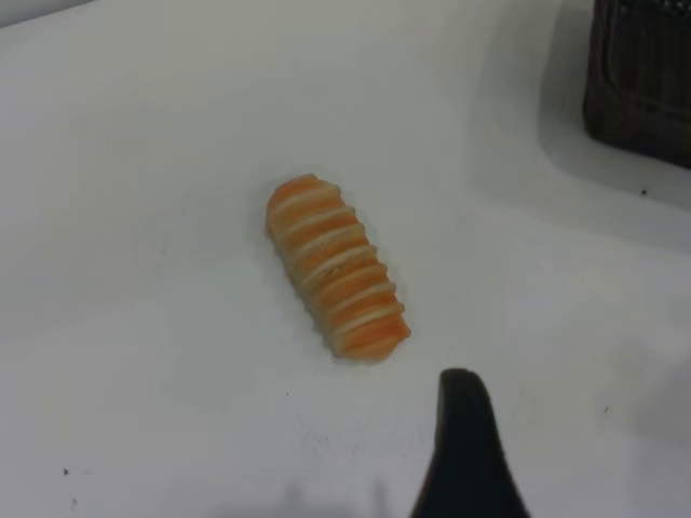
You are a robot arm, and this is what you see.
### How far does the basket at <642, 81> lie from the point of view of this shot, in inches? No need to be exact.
It's about 22 inches away.

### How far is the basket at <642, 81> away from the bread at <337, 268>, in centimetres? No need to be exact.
I'd say 31 centimetres.

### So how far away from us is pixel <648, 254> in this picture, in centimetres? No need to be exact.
Around 52 centimetres.

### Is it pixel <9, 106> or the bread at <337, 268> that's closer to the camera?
The bread at <337, 268> is nearer the lens.

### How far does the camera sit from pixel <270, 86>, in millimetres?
It's about 552 millimetres away.

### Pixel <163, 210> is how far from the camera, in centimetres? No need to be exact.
Approximately 51 centimetres.

